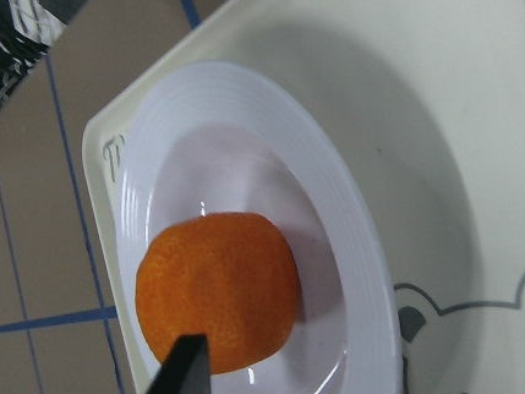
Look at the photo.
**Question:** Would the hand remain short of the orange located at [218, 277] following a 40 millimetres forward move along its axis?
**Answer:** Yes

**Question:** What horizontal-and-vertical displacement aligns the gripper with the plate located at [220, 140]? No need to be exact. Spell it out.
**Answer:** Left: seventy-one millimetres; up: forty-seven millimetres

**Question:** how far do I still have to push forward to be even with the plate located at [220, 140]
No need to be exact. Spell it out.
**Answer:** One hundred twenty-nine millimetres

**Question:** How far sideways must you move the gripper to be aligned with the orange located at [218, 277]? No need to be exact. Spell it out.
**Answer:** Left: sixty-three millimetres

